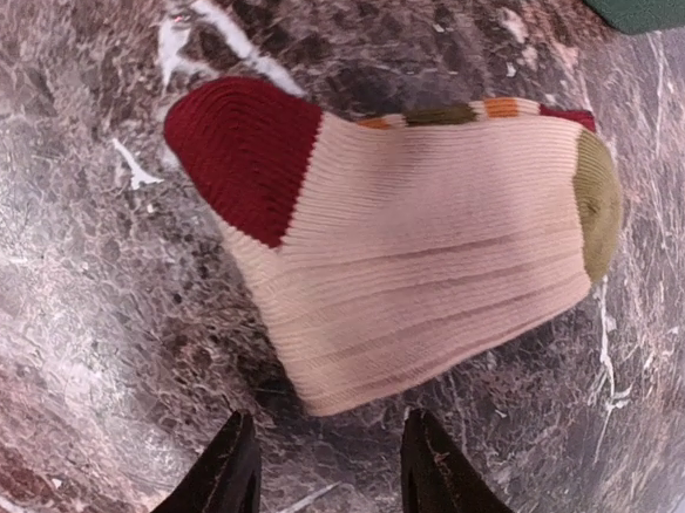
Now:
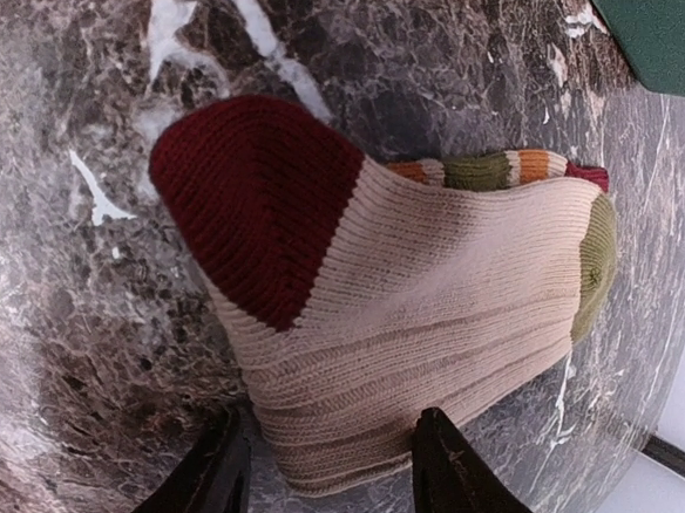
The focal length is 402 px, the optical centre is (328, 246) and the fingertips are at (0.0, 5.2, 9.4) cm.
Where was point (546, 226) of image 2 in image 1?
[524, 162]
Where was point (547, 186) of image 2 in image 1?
[515, 124]
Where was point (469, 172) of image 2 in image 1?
[429, 119]
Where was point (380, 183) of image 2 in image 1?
[342, 132]
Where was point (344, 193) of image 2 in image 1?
[308, 139]
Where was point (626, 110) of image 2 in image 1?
[608, 57]
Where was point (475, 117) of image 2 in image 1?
[433, 78]
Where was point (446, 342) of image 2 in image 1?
[437, 267]
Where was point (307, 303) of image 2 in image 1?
[291, 224]
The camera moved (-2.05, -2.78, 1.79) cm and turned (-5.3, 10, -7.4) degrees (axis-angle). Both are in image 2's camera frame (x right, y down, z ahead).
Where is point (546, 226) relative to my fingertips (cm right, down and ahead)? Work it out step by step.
Match in image 1: (524, 162)
Lens distortion: noticeable, but triangulation still works here
With the camera's turn undone = (524, 162) rotated by (5.3, -10, 7.4) degrees = (457, 150)
Shift in x = 457 - 546 = -89 px
Pixels from centre = 457 - 328 = 129 px
Depth = (focal length · move right - pixels from centre · move ahead) / shift = (402 · (-2.05) - 129 · 1.79) / (-89) = (-824.1 - 230.91) / (-89) = -1055.01 / (-89) = 11.9 cm
Right of the camera ≈ 7.2 cm
Down from the camera ≈ -0.7 cm
From the fingertips = (right, down, depth) - fingertips = (7.2, -0.7, 11.9) - (0.0, 5.2, 9.4) = (7.2, -5.9, 2.5) cm
Between the fingers? no
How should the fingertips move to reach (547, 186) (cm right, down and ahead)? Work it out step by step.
Match in image 1: (515, 124)
Lens distortion: noticeable, but triangulation still works here
With the camera's turn undone = (515, 124) rotated by (5.3, -10, 7.4) degrees = (455, 112)
Shift in x = 455 - 547 = -92 px
Pixels from centre = 455 - 328 = 127 px
Depth = (focal length · move right - pixels from centre · move ahead) / shift = (402 · (-2.05) - 127 · 1.79) / (-92) = (-824.1 - 227.33) / (-92) = -1051.43 / (-92) = 11.4 cm
Right of the camera ≈ 7.0 cm
Down from the camera ≈ -1.9 cm
From the fingertips = (right, down, depth) - fingertips = (7.0, -1.9, 11.4) - (0.0, 5.2, 9.4) = (7.0, -7.1, 2.0) cm
Between the fingers? no
